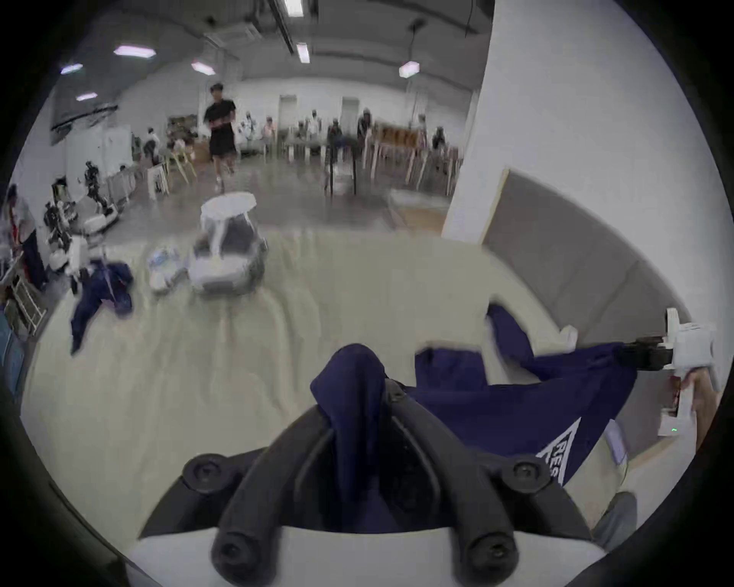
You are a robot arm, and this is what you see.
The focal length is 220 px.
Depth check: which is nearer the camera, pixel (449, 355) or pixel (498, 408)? Pixel (498, 408)
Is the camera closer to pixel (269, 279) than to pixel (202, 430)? Nope
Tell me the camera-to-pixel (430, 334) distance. 18.8 inches
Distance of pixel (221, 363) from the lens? 13.3 inches
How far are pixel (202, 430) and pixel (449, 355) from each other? 19.2 inches
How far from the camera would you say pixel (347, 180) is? 101.4 inches
